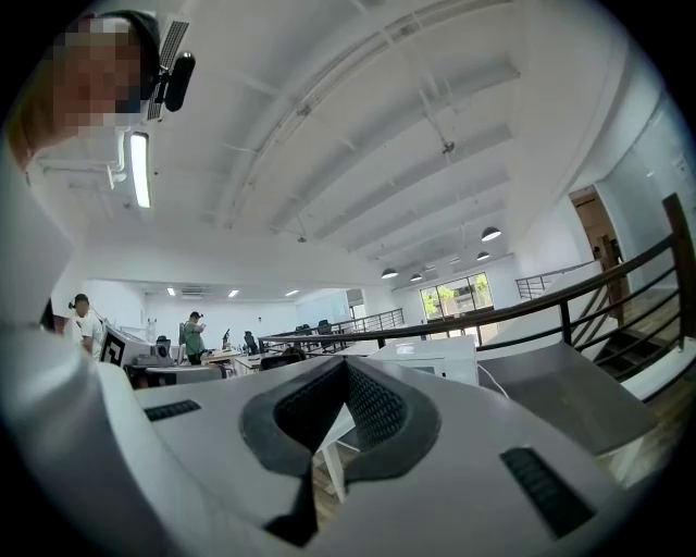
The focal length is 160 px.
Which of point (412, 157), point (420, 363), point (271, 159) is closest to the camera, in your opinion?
point (420, 363)

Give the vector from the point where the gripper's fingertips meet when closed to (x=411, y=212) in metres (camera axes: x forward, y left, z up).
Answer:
(4.524, -1.937, 2.031)

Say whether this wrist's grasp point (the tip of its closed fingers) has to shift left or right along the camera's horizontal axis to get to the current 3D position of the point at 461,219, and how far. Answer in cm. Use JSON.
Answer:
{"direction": "right", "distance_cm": 384.6}

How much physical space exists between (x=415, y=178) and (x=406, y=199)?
2.845 ft

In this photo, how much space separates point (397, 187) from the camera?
3463 mm

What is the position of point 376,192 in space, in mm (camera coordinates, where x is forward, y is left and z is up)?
(3685, -693, 2073)

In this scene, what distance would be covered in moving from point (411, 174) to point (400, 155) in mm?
670

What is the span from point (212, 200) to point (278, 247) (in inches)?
79.36

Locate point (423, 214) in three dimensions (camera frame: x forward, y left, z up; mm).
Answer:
(4448, -2232, 1861)

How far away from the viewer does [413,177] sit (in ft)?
10.497

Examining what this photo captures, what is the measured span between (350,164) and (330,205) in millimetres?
1429

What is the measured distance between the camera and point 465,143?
2.288 m

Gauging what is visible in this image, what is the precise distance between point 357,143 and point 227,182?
2.277m

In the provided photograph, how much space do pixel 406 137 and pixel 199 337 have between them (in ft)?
18.125

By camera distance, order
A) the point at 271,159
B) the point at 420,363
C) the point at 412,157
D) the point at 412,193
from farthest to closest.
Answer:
the point at 412,193 > the point at 412,157 > the point at 271,159 > the point at 420,363

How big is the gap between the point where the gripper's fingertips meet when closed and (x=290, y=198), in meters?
3.795

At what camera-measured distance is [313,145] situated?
2.165 meters

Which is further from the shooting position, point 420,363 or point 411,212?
point 411,212

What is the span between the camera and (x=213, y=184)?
214.2 centimetres

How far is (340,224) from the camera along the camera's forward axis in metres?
4.463

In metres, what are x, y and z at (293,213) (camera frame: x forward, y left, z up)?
(3.528, 1.261, 1.466)

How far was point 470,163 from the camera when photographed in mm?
2783

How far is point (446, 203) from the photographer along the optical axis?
402.5 centimetres

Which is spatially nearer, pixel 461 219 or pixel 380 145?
pixel 380 145

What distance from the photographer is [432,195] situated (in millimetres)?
3921

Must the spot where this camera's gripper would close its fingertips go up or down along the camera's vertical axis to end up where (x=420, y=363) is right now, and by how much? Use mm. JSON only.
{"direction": "down", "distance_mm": 256}

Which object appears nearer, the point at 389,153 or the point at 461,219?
the point at 389,153
